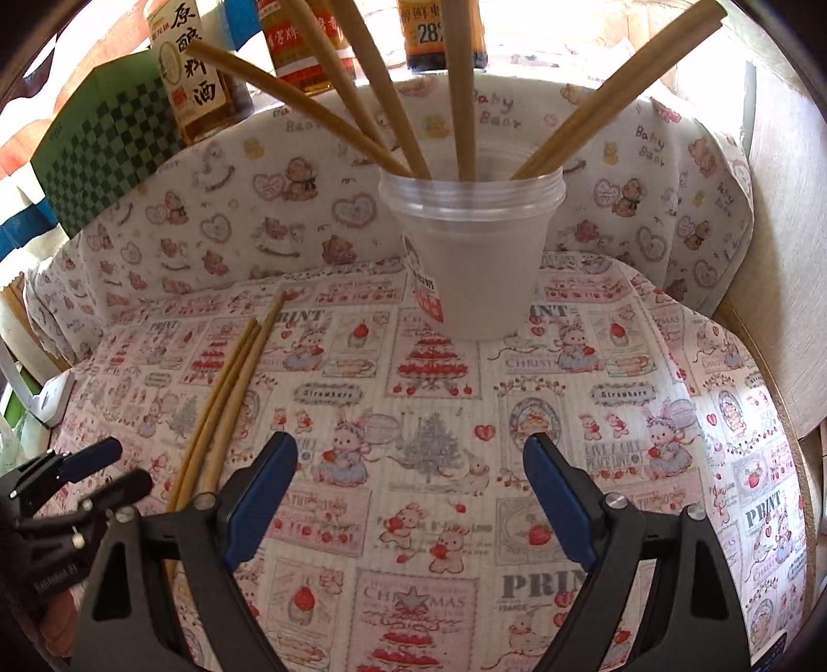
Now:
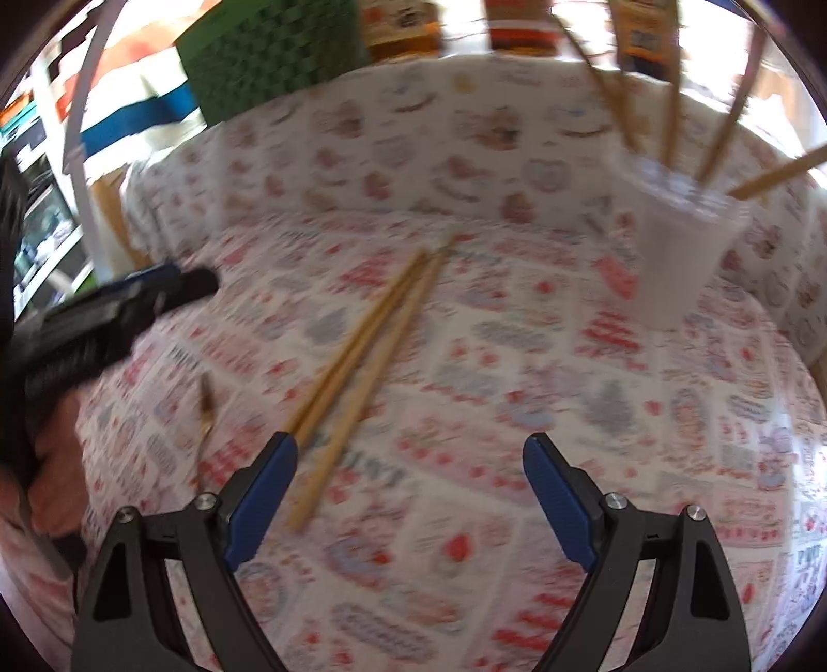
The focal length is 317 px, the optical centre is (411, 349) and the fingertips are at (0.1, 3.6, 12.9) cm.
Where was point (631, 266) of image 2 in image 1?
[432, 289]
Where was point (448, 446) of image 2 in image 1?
[280, 512]
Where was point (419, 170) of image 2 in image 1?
[243, 240]
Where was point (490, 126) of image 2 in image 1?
[288, 181]
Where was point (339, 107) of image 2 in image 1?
[164, 199]
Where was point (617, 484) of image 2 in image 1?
[445, 522]
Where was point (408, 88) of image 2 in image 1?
[212, 166]
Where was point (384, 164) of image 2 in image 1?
[214, 242]
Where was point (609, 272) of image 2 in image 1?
[420, 298]
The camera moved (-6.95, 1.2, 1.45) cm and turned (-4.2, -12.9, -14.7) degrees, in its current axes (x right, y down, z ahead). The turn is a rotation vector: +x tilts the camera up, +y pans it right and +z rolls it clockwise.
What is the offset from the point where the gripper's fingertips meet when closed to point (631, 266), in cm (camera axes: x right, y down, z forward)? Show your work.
In image 1: (432, 289)
Lens distortion: too large to triangulate
Estimated depth: about 14.7 cm
Right of the camera: about 12.8 cm
Down from the camera: about -4.8 cm
Offset = (right, down, depth) - fingertips = (12.8, -4.8, 14.7) - (0.1, 3.6, 12.9) = (12.7, -8.4, 1.8) cm
Between the fingers? no
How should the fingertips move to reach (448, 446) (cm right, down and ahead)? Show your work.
In image 1: (280, 512)
Lens distortion: too large to triangulate
Estimated depth: about 14.1 cm
Right of the camera: about 1.7 cm
Down from the camera: about 4.5 cm
Offset = (right, down, depth) - fingertips = (1.7, 4.5, 14.1) - (0.1, 3.6, 12.9) = (1.6, 0.9, 1.2) cm
Between the fingers? maybe
